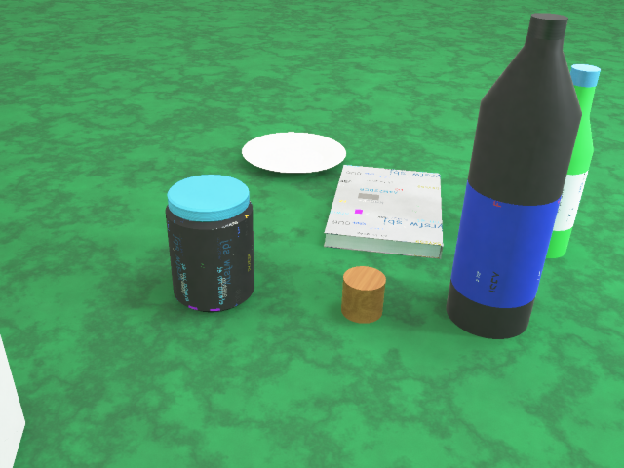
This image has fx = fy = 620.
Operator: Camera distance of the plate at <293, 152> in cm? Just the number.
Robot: 104.0
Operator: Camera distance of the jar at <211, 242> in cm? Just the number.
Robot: 61.5
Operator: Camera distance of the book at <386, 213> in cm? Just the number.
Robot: 82.9
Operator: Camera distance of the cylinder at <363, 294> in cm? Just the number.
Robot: 63.8
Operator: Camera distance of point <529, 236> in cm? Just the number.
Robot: 57.9
